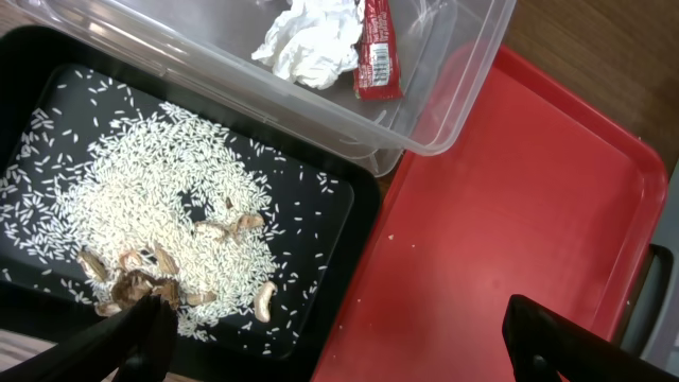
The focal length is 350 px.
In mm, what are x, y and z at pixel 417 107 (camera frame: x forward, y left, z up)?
(310, -70, 76)

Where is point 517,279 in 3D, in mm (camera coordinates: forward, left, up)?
(350, -181, -89)

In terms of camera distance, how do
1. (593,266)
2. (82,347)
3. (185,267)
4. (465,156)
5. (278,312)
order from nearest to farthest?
(82,347) → (185,267) → (278,312) → (465,156) → (593,266)

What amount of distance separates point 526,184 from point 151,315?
357 millimetres

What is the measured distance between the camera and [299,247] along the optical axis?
0.963 ft

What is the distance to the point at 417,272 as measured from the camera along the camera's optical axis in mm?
321

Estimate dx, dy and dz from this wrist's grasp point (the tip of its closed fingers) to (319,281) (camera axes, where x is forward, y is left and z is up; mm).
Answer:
(203, 17, -44)

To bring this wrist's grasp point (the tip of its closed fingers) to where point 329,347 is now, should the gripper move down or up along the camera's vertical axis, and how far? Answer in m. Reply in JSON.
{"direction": "down", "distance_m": 0.103}

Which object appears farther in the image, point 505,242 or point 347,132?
point 505,242

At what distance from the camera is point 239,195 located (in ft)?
0.915

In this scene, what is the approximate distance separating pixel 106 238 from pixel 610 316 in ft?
1.625

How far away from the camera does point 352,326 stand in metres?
0.307

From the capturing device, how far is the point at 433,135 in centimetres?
21.8

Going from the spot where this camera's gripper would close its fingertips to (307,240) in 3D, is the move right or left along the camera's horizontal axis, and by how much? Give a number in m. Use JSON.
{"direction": "left", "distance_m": 0.027}

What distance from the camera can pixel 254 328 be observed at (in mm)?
286

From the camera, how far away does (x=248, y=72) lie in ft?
0.610

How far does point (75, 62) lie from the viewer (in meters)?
0.247

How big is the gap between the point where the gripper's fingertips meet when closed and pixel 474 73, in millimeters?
187

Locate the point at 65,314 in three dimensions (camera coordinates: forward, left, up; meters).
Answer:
(0.246, 0.199, -0.088)

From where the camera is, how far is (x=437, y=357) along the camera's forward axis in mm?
329

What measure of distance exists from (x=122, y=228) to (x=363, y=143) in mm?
202

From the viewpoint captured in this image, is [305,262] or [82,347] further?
[305,262]

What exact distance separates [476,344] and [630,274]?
19.5 centimetres

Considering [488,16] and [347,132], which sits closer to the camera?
[488,16]

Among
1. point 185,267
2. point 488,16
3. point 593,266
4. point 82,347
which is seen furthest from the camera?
point 593,266

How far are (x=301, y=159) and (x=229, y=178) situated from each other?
2.38 inches

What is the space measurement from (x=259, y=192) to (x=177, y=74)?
0.361 ft
